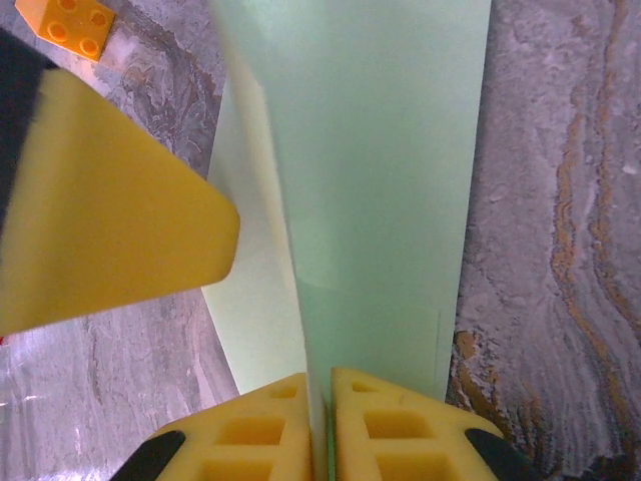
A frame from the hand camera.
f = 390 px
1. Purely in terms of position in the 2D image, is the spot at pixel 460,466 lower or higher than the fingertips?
In the 2D image, the spot at pixel 460,466 appears lower than the fingertips.
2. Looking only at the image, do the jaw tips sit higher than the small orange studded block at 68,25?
No.
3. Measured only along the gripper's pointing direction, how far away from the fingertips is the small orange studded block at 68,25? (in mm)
That'd be 180 millimeters.
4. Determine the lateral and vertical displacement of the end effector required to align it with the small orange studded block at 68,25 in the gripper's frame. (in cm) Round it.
Shift 14 centimeters to the left and 9 centimeters up.
